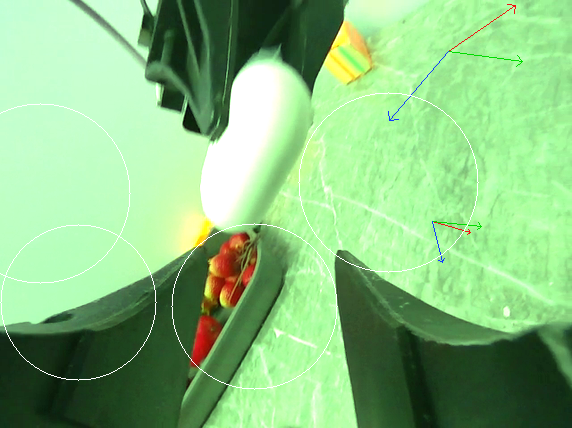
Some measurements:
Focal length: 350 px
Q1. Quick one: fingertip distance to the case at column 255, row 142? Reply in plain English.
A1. About 57 millimetres from the case at column 255, row 142.

